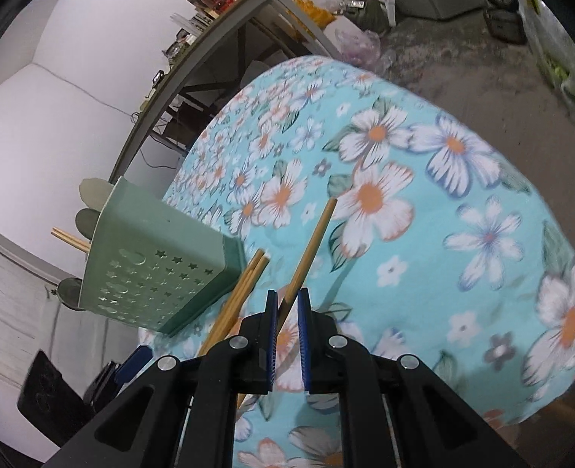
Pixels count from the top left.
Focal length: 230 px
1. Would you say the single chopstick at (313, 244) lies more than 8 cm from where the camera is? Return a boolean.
true
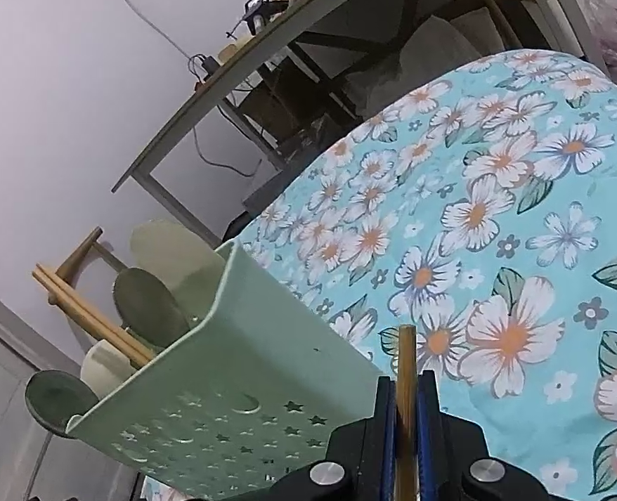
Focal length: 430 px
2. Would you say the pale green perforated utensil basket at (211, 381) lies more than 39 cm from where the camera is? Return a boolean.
false
